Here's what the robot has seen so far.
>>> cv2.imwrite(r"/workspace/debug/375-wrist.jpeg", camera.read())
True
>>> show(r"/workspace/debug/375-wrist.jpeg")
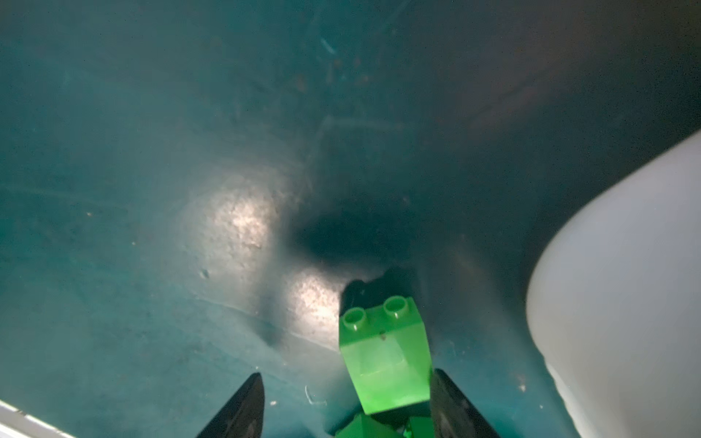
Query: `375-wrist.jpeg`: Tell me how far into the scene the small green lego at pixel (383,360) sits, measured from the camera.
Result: It's roughly 9.2 cm from the lens.
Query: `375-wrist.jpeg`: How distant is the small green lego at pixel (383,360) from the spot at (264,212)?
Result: About 6.6 cm, straight-line.
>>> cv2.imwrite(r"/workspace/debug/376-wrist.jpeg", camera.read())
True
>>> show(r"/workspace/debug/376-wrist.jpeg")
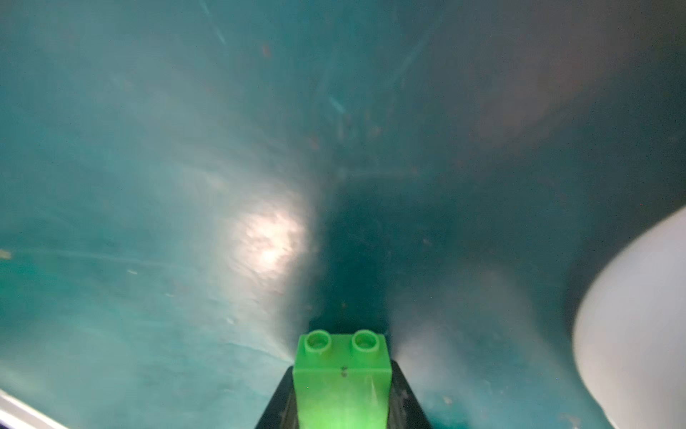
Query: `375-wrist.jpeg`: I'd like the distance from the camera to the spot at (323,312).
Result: Its depth is about 10.2 cm.
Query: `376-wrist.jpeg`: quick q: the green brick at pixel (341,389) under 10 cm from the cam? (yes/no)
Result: yes
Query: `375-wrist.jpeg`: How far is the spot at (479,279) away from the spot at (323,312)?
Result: Around 6.4 cm, point to point.
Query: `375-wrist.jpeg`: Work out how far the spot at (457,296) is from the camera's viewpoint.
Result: Roughly 10.0 cm from the viewpoint.
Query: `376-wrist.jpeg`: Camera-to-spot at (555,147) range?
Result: Somewhere near 6.8 cm.
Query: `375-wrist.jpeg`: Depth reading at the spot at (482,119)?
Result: That's 7.6 cm.
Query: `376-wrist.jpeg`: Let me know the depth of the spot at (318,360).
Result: About 8.0 cm.
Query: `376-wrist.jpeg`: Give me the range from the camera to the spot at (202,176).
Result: I'd estimate 7.7 cm.
